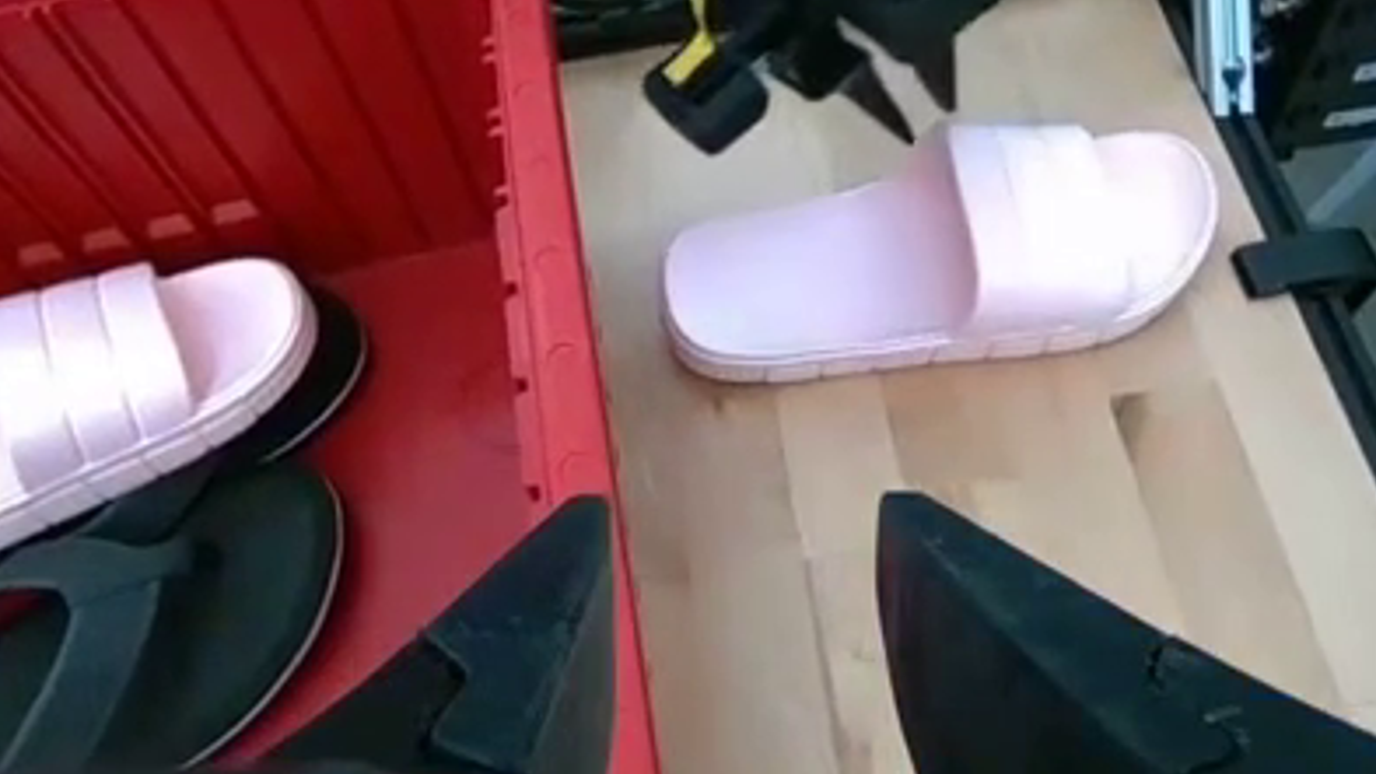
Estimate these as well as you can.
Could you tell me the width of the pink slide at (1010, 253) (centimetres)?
I'd estimate 9.7 cm.
